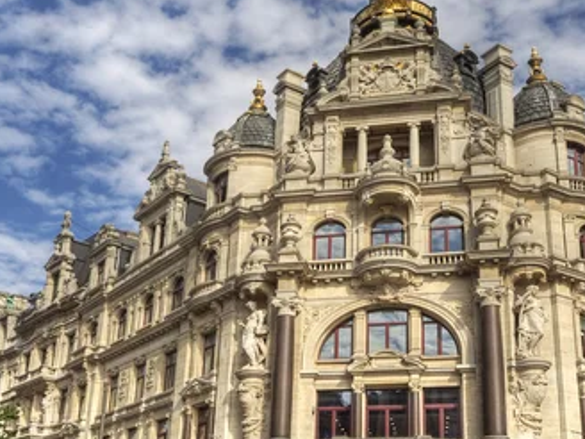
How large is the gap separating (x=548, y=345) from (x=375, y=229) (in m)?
8.65

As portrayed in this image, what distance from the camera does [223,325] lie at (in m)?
40.5

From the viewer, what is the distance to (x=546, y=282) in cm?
3690

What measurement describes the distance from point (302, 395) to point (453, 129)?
539 inches

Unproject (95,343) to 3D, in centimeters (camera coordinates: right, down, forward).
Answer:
(-1169, 735, 5234)

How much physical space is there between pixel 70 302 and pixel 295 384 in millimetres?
23150

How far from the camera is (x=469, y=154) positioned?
3915cm

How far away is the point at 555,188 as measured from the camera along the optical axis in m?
38.6

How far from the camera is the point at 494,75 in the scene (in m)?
42.9

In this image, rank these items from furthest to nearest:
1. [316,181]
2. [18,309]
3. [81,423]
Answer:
[18,309]
[81,423]
[316,181]

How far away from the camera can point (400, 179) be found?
125ft

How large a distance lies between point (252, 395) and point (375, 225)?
9123mm

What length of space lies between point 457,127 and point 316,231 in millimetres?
7939

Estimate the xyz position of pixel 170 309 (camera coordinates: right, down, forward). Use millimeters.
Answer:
(-6388, 4700, 46212)

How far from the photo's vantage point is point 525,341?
35.5m

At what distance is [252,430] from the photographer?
37.1 meters

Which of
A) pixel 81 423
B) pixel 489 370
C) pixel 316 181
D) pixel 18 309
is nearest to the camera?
pixel 489 370

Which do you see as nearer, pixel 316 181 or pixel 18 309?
pixel 316 181

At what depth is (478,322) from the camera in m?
35.8

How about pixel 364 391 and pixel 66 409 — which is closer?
pixel 364 391

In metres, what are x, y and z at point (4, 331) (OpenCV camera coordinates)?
(-21.43, 8.29, 65.37)

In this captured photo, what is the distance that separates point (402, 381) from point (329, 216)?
323 inches
